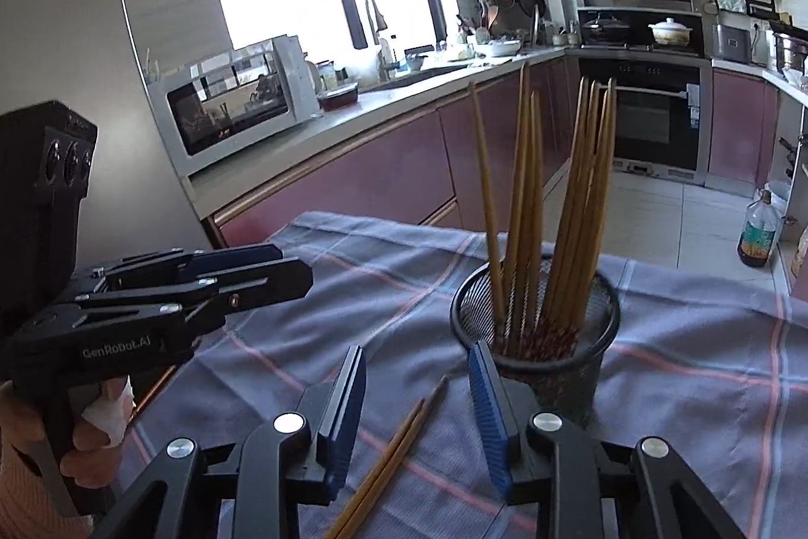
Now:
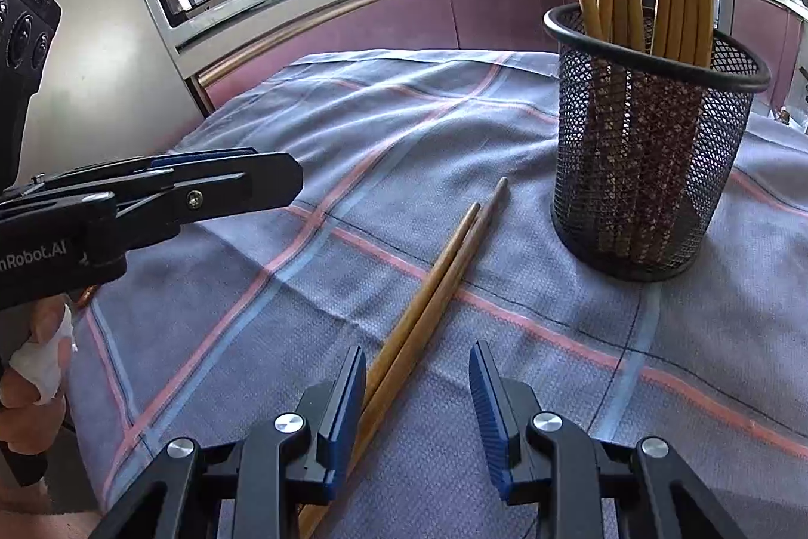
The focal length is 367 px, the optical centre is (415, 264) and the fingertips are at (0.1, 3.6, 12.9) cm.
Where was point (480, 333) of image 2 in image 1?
[414, 488]
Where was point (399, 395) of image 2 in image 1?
[364, 521]
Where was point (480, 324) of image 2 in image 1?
[415, 482]
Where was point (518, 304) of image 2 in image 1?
[440, 471]
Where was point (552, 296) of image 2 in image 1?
[462, 468]
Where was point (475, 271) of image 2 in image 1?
[416, 447]
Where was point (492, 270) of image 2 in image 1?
[427, 447]
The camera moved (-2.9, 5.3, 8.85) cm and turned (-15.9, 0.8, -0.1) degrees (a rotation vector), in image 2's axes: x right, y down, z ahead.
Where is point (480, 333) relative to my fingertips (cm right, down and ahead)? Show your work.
Same point in image 1: (414, 488)
Lens distortion: large, but it has little effect on this depth
Without the rotation = (414, 488) rotated by (15.9, -0.8, 0.1) degrees = (409, 366)
Parallax in x = 409 - 480 = -71 px
Pixels from centre = 409 - 415 = -6 px
Depth = (focal length * move right - pixels from centre * move ahead) / parallax = (367 * (-2.9) - (-6) * 8.85) / (-71) = (-1064.3 - (-53.1)) / (-71) = -1011.2 / (-71) = 14.2 cm
Right of the camera = (x - centre x) * depth / focal length = (480 - 415) * 14.2 / 367 = 2.5 cm
Down from the camera = (y - centre y) * depth / focal length = (333 - 264) * 14.2 / 367 = 2.7 cm
Offset = (right, down, depth) - fingertips = (2.5, 2.7, 14.2) - (0.1, 3.6, 12.9) = (2.4, -0.9, 1.3) cm
Between the fingers? maybe
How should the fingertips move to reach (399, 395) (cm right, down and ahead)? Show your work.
Same point in image 1: (364, 521)
Lens distortion: too large to triangulate
Depth ~ 12.9 cm
Right of the camera ~ -0.6 cm
Down from the camera ~ 4.8 cm
Offset = (right, down, depth) - fingertips = (-0.6, 4.8, 12.9) - (0.1, 3.6, 12.9) = (-0.7, 1.2, 0.0) cm
Between the fingers? maybe
